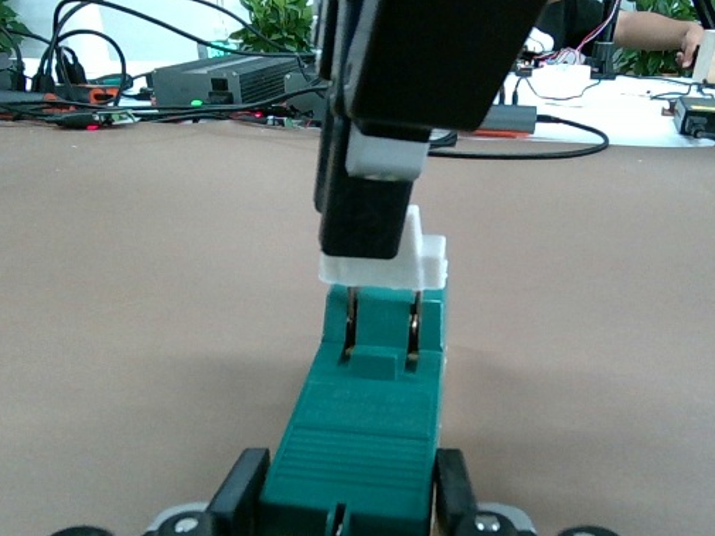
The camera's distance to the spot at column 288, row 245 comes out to 34.8 cm.
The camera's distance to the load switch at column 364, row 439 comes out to 15.1 cm.
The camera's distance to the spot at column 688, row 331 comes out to 24.9 cm.
